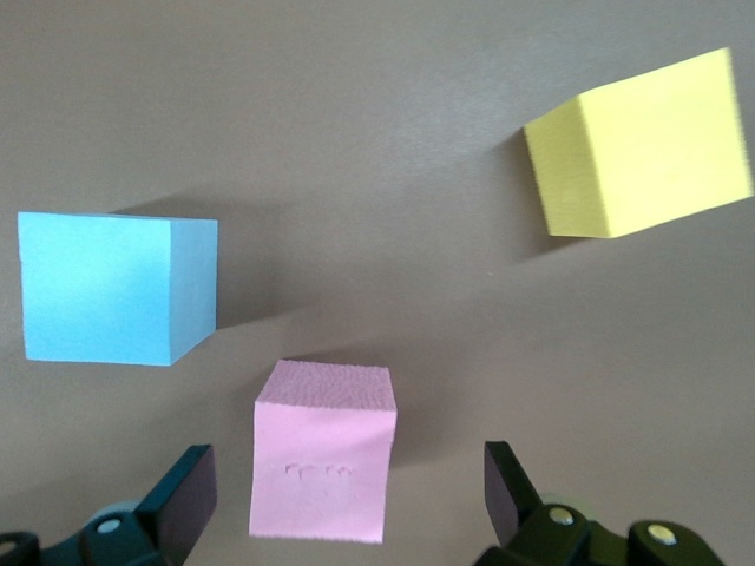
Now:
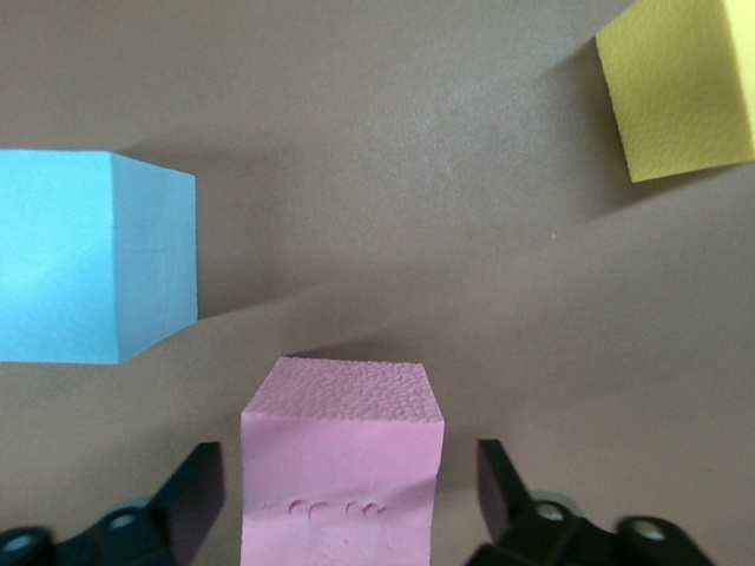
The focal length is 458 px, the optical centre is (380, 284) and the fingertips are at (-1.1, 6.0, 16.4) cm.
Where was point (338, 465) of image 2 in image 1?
[321, 439]
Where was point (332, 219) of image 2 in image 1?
[322, 256]
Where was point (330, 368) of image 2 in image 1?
[318, 369]
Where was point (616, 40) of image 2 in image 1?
[535, 134]
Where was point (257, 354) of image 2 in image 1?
[261, 357]
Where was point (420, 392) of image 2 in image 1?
[383, 389]
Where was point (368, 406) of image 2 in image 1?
[344, 399]
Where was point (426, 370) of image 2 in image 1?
[390, 373]
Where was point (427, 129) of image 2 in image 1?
[396, 190]
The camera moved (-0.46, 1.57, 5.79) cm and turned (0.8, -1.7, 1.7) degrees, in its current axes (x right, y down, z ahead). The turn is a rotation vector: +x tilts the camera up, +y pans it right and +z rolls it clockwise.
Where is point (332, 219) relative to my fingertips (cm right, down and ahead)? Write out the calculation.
In image 1: (322, 256)
Lens distortion: small
Corrected for the turn = (322, 256) rotated by (-0.8, 1.7, -1.7) degrees = (335, 264)
Disparity in y = 264 - 219 = 45 px
Pixels from centre = 264 - 284 = -20 px
Depth = (focal length * move down - pixels from centre * move ahead) / disparity = (458 * 1.57 - (-20) * 5.79) / 45 = (719.06 - (-115.8)) / 45 = 834.86 / 45 = 18.6 cm
Right of the camera = (x - centre x) * depth / focal length = (332 - 380) * 18.6 / 458 = -1.9 cm
Down from the camera = (y - centre y) * depth / focal length = (219 - 284) * 18.6 / 458 = -2.6 cm
Offset = (right, down, depth) - fingertips = (-1.9, -2.6, 18.6) - (-1.1, 6.0, 16.4) = (-0.8, -8.6, 2.2) cm
Would closing now pinch that exact spot? no
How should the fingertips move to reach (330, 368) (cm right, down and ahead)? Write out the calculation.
In image 1: (318, 369)
Lens distortion: small
Corrected for the turn = (318, 369) rotated by (-0.8, 1.7, -1.7) degrees = (334, 377)
Disparity in y = 377 - 368 = 9 px, too small to triangulate
Depth by eye ~ 18.1 cm
Right of the camera = (x - centre x) * depth / focal length = (330 - 380) * 18.1 / 458 = -2.0 cm
Down from the camera = (y - centre y) * depth / focal length = (368 - 284) * 18.1 / 458 = 3.3 cm
Offset = (right, down, depth) - fingertips = (-2.0, 3.3, 18.1) - (-1.1, 6.0, 16.4) = (-0.9, -2.7, 1.7) cm
Would closing now pinch that exact spot? no
